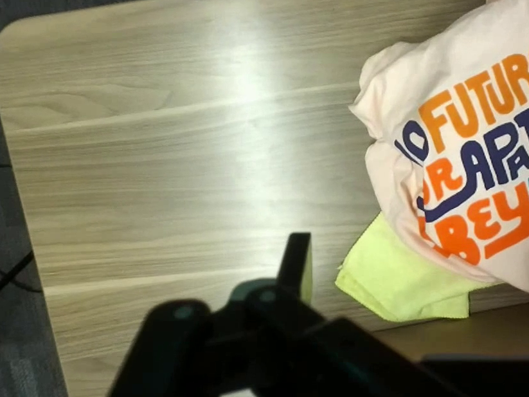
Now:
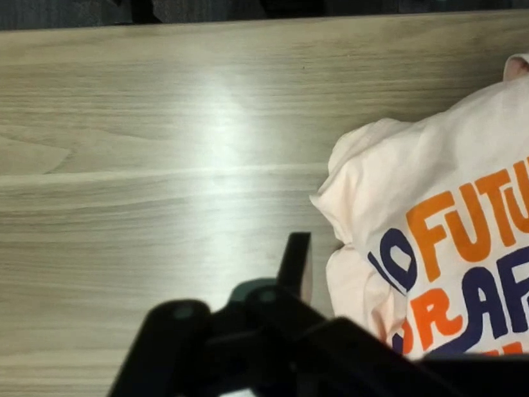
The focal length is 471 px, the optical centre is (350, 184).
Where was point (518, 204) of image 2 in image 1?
[496, 94]
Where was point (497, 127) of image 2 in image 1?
[478, 41]
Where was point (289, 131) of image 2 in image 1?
[327, 59]
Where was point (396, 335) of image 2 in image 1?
[418, 197]
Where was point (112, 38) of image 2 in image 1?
[187, 1]
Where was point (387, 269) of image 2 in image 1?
[408, 150]
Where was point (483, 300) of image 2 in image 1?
[476, 163]
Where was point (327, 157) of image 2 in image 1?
[358, 76]
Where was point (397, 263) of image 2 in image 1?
[415, 144]
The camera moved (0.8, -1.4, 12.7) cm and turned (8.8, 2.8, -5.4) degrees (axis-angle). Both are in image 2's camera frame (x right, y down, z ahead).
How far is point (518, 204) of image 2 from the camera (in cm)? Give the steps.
Match in image 1: (496, 94)
Lens distortion: small
Corrected for the turn = (496, 94) rotated by (-8.8, -2.8, 5.4) degrees = (473, 181)
Shift in x = 473 − 518 = -45 px
Pixels from centre = 473 − 350 = 123 px
Depth = (focal length × move right − pixels from centre × move ahead) / shift = (471 × 0.8 − 123 × 12.7) / (-45) = (376.8 − 1562.1) / (-45) = -1185.3 / (-45) = 26.3 cm
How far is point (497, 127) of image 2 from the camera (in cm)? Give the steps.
Match in image 1: (478, 41)
Lens distortion: small
Corrected for the turn = (478, 41) rotated by (-8.8, -2.8, 5.4) degrees = (459, 129)
Shift in x = 459 − 497 = -38 px
Pixels from centre = 459 − 350 = 109 px
Depth = (focal length × move right − pixels from centre × move ahead) / shift = (471 × 0.8 − 109 × 12.7) / (-38) = (376.8 − 1384.3) / (-38) = -1007.5 / (-38) = 26.5 cm
